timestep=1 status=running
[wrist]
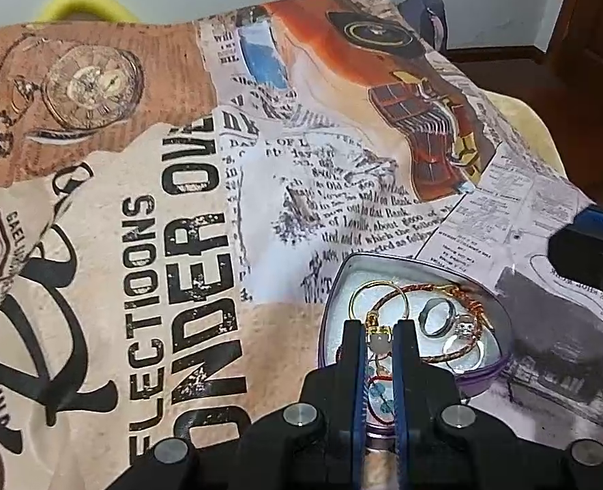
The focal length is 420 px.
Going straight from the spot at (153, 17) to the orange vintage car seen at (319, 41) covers 855 millimetres.
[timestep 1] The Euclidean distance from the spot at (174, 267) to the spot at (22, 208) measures 211 millimetres.
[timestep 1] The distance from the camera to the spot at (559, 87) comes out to 1665 millimetres.
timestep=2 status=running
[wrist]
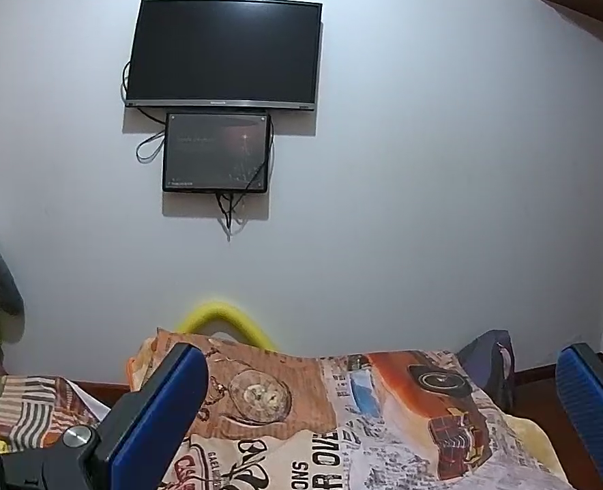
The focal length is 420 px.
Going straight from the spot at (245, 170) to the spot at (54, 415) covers 1038 millimetres.
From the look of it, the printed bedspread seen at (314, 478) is 527 millimetres from the camera.
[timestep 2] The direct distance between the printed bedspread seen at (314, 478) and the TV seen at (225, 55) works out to 1404 millimetres.
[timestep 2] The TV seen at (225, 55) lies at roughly 1439 millimetres from the camera.
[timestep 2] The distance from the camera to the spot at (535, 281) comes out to 1817 millimetres.
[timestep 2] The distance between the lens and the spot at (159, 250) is 1577 millimetres.
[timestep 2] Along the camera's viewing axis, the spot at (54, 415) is 903 millimetres out.
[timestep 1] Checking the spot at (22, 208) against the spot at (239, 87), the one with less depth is the spot at (22, 208).
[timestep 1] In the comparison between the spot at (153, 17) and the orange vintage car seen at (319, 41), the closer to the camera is the orange vintage car seen at (319, 41).
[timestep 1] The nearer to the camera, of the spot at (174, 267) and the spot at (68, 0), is the spot at (174, 267).
